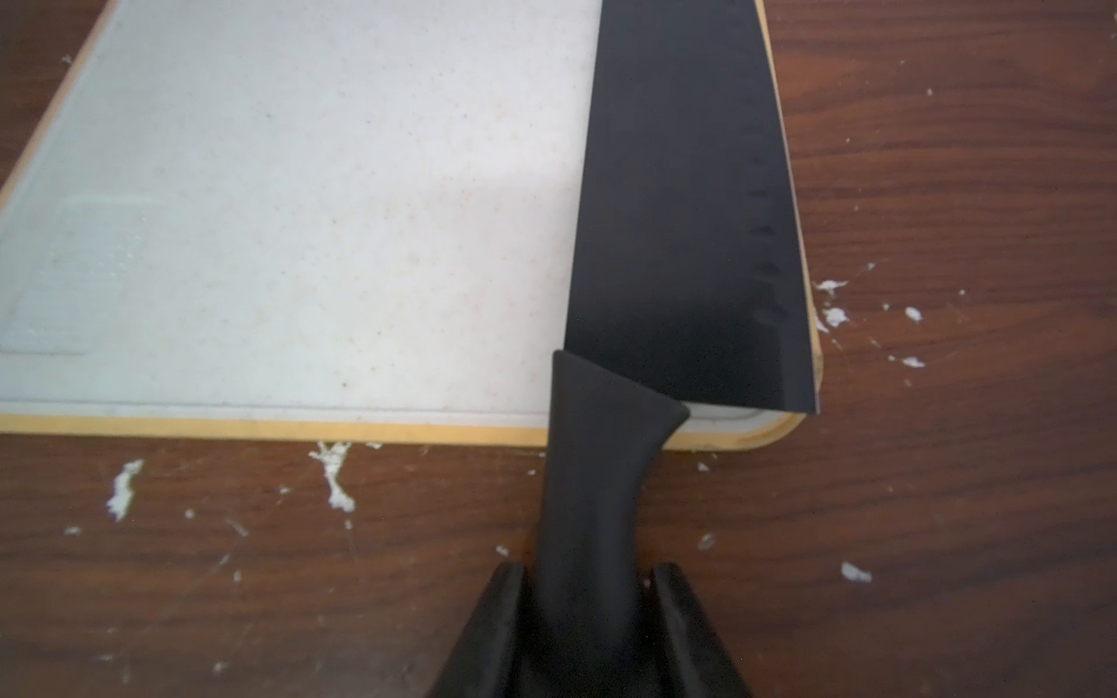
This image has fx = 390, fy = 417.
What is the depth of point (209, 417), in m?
0.11
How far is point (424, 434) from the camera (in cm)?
11.0
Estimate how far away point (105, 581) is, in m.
0.10
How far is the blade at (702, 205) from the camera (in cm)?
12.4
